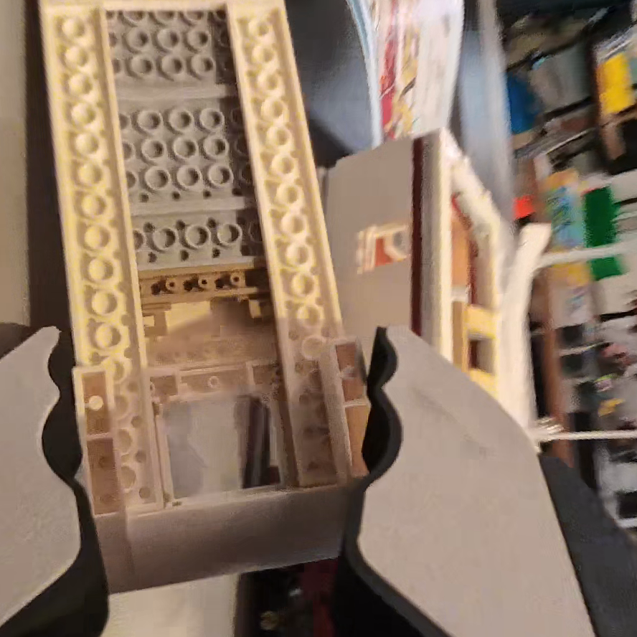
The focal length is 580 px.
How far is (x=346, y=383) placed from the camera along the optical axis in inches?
5.49

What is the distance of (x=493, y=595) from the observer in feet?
0.23

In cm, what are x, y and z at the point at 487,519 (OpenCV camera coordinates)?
(2.2, 2.8, 8.1)

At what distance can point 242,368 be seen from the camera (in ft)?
0.46

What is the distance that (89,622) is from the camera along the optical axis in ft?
0.23

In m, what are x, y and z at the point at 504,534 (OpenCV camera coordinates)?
(0.023, 0.029, 0.079)

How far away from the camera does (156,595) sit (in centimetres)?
15.1

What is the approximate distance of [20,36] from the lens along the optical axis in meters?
0.14

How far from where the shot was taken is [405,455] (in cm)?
9.1

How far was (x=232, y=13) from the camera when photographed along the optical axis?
0.16 meters

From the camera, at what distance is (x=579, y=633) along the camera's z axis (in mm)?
67
